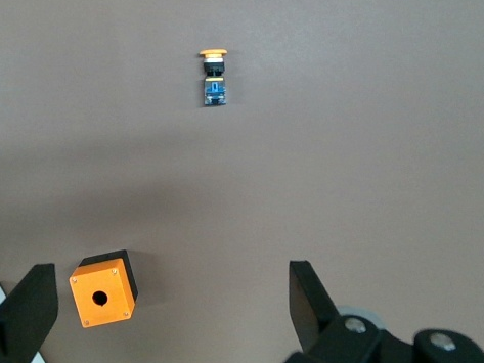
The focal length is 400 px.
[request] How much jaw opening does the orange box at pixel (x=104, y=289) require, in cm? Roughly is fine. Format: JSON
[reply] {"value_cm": 9}
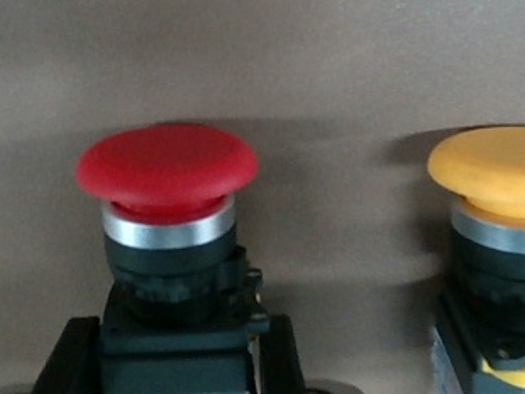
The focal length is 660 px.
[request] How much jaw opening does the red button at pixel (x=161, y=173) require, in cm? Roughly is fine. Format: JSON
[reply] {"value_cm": 4}
